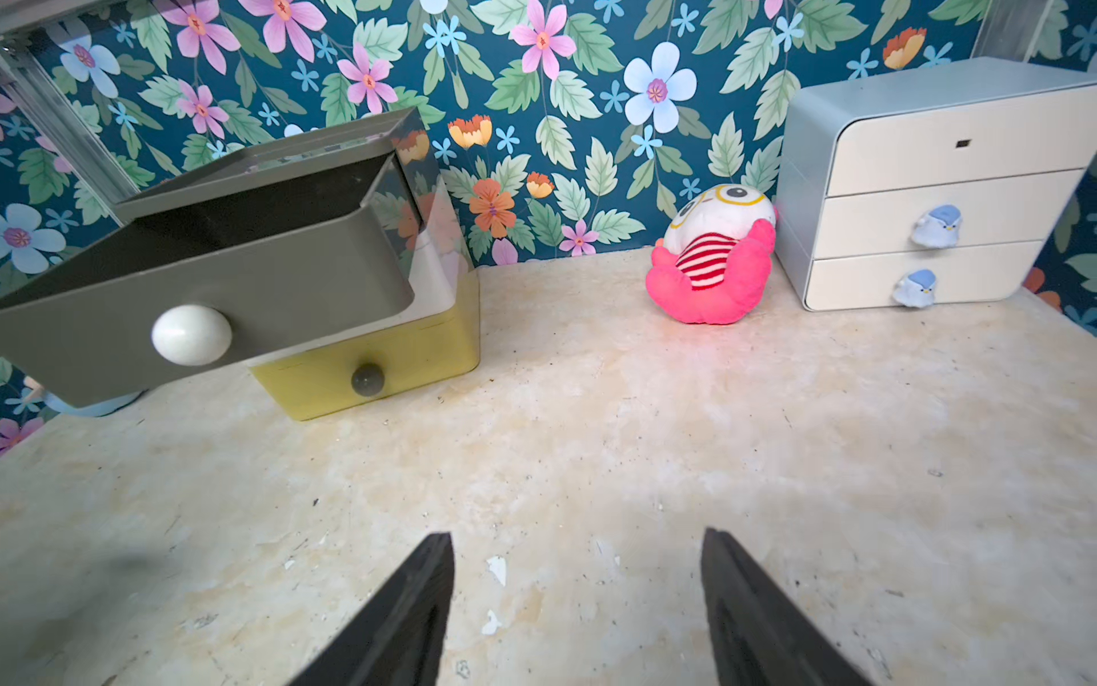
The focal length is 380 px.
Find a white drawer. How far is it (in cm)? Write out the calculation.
Position in the image: (1003, 124)
Endpoints: (958, 107), (966, 180)
Apparent size = sqrt((966 - 958)**2 + (180 - 107)**2) = 73 px
Physical size ~ 5.6 cm
Depth = focal length * physical size / apparent size = 380 * 5.6 / 73 = 29.2 cm
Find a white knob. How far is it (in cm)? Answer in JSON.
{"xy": [192, 332], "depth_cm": 19.0}
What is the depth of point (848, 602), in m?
0.20
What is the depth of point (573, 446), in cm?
31.4
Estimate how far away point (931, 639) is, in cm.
18.8
